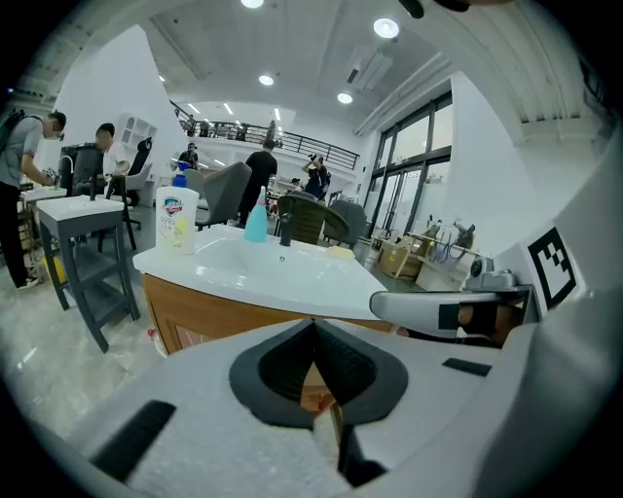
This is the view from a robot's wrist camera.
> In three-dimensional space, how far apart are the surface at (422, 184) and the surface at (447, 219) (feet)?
About 4.0 feet.
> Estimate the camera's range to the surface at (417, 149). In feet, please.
About 9.5 feet.
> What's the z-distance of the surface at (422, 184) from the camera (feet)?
About 9.0 feet.
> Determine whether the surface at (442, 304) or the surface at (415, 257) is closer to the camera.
The surface at (442, 304).
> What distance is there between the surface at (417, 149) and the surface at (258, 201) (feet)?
About 14.6 feet.
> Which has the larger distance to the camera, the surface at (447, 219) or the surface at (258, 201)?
The surface at (447, 219).
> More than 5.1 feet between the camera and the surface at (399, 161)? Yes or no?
Yes.
